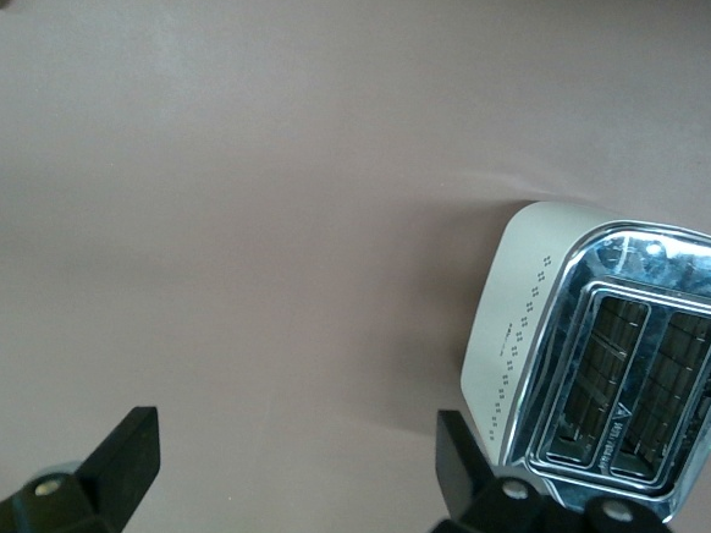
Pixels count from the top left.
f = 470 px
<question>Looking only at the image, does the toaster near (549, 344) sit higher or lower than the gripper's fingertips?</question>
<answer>higher</answer>
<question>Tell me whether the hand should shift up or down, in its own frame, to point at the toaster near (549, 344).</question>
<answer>down</answer>
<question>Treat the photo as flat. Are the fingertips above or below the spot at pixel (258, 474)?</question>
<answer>above</answer>
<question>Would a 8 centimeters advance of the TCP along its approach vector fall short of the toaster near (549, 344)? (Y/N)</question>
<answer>Y</answer>
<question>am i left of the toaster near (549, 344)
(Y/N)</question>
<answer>Y</answer>
